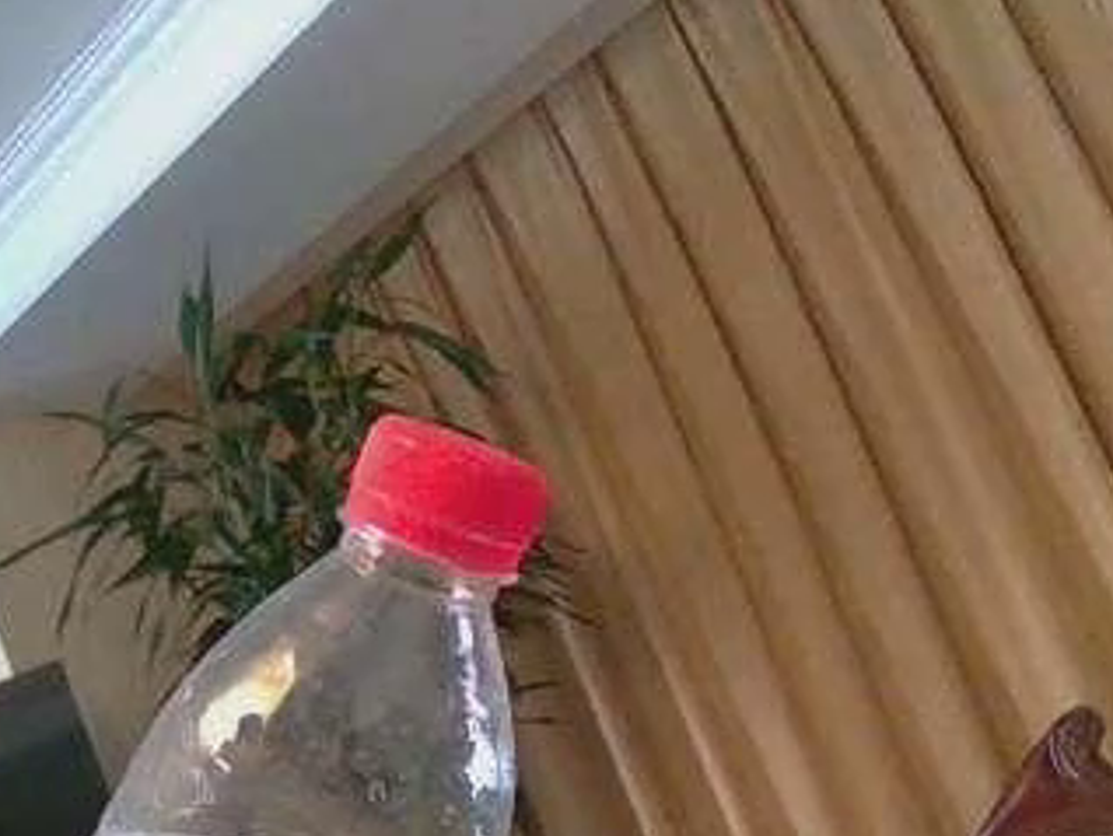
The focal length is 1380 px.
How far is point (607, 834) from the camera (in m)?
2.895
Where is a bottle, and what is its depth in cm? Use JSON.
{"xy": [327, 767], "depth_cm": 21.9}
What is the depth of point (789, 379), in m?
2.529
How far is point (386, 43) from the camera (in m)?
2.239
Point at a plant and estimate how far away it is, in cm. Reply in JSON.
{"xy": [218, 473], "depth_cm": 233.1}
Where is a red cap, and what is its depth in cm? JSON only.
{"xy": [442, 491], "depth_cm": 21.9}
